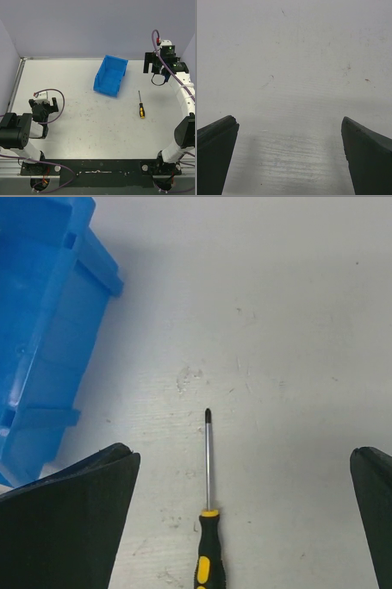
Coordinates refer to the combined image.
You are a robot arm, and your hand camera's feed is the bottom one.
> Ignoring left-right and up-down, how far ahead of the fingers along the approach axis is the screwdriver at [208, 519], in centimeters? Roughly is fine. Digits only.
6
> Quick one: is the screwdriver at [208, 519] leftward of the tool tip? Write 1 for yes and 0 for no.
1
